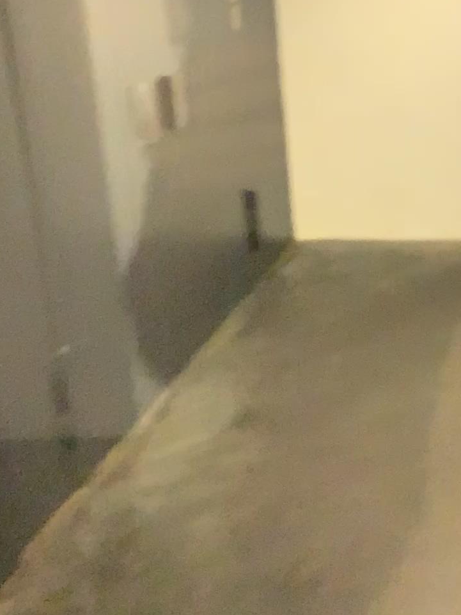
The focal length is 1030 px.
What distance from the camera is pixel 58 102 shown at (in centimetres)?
312

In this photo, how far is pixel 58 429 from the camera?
10.6 feet

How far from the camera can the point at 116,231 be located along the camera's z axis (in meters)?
3.46

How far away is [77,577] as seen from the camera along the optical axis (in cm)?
283

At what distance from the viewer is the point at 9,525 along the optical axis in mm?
2947

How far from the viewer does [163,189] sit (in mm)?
3901

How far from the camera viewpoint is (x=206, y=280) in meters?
4.28

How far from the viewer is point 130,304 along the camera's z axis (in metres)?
3.60

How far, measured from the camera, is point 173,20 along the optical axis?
160 inches
